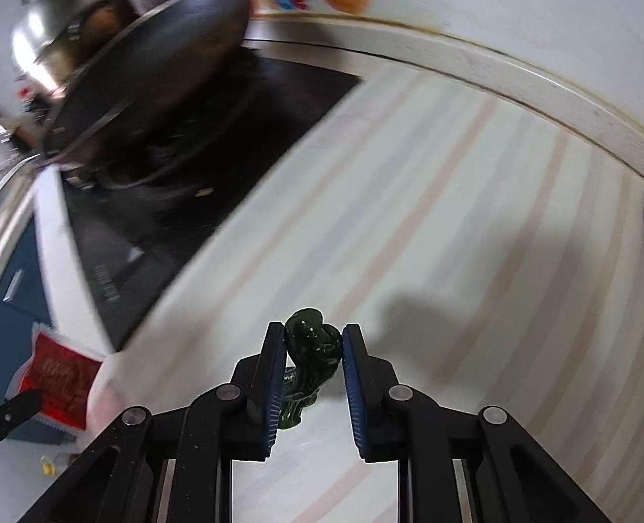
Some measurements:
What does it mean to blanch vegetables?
Boiling them briefly, then cooling them in ice water

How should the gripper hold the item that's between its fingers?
Keep a gentle, steady grip on it so it doesn't get crushed or slip out.

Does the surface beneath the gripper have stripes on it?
Yes, it has soft stripes running across it.

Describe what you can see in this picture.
A black two-fingered gripper holds a shiny, wrinkled dark green item, perhaps a pepper, over a pale striped surface, with dark cookware on a black stovetop and a red packet off to the left.

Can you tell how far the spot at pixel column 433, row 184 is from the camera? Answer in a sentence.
Measured from the camera, the spot at pixel column 433, row 184 is 238 millimetres away.

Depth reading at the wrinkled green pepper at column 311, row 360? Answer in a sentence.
The camera is separated from the wrinkled green pepper at column 311, row 360 by 118 millimetres.

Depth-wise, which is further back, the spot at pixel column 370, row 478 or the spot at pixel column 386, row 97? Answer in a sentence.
Of the spot at pixel column 370, row 478 and the spot at pixel column 386, row 97, the one with the larger depth is the spot at pixel column 386, row 97.

